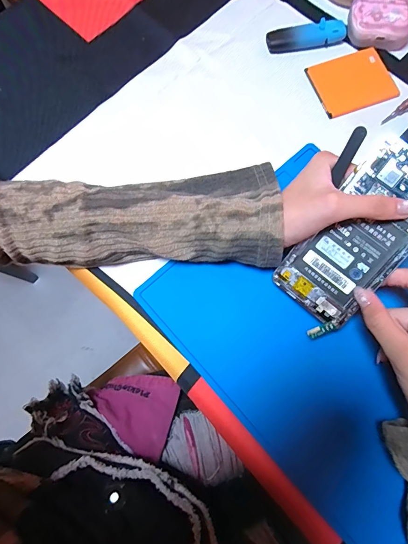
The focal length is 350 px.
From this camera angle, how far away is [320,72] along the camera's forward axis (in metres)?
0.358

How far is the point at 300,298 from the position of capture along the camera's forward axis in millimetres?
288

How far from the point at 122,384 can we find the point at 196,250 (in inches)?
10.42

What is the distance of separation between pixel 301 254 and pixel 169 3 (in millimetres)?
329

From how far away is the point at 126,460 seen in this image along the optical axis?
1.274 feet

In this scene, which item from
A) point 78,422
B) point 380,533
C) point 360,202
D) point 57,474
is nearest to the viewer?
point 360,202

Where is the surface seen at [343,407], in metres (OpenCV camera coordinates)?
(0.117, 0.114, 0.282)

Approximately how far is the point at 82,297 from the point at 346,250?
0.988 metres

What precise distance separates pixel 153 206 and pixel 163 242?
0.030m

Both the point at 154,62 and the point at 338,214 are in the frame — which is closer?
the point at 338,214

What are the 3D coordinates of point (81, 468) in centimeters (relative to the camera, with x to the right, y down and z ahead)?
(-12.5, 20.1, 36.4)

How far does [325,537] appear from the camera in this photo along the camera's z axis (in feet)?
0.886

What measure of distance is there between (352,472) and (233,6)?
0.480 metres

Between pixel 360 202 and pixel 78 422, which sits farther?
pixel 78 422

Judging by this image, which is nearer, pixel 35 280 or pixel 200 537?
pixel 200 537

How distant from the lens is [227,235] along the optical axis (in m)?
0.270

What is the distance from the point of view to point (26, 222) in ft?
0.914

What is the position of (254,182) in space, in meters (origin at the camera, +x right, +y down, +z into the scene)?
(0.044, -0.079, 0.301)

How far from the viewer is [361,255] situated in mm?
264

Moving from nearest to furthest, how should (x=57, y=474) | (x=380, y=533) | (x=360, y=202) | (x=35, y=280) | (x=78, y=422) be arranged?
(x=360, y=202) → (x=380, y=533) → (x=57, y=474) → (x=78, y=422) → (x=35, y=280)

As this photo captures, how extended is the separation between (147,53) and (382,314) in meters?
0.348

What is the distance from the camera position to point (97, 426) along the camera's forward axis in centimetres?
42.2

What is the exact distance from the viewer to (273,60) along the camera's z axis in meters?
0.367
